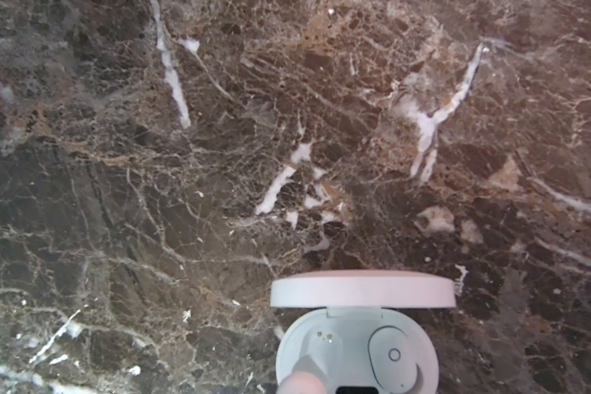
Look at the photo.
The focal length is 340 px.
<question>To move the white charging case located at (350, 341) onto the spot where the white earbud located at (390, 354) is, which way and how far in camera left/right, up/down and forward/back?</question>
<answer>0.013 m right, 0.002 m down, 0.008 m back.</answer>
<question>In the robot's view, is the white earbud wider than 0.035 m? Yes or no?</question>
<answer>No.</answer>
